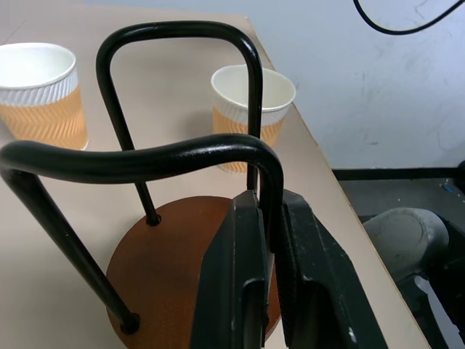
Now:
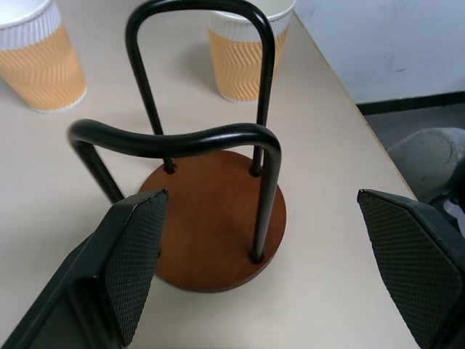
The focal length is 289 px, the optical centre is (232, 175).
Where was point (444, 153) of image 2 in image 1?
[416, 233]
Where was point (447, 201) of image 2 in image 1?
[418, 276]
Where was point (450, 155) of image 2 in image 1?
[421, 235]
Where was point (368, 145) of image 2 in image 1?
[350, 225]
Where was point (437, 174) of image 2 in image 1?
[410, 253]
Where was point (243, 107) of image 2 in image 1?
[236, 178]
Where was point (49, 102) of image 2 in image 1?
hidden
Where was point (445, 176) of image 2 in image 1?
[417, 255]
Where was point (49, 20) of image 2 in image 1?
[68, 84]
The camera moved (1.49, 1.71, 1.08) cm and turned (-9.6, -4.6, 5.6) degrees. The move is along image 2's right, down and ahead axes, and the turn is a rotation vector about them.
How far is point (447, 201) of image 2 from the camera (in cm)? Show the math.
Match in image 1: (418, 276)
Lens distortion: too large to triangulate
Estimated depth ≈ 39.9 cm
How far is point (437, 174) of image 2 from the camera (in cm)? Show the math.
Match in image 1: (410, 253)
Lens distortion: small
Corrected for the turn = (410, 253) rotated by (9.6, 4.6, -5.6) degrees = (443, 187)
Disparity in y = 187 − 174 = 13 px
Pixels from centre = 187 − 175 = 12 px
Depth = (focal length × move down − pixels from centre × move ahead) / disparity = (289 × 1.71 − 12 × 1.08) / 13 = (494.19 − 12.96) / 13 = 481.23 / 13 = 37.0 cm
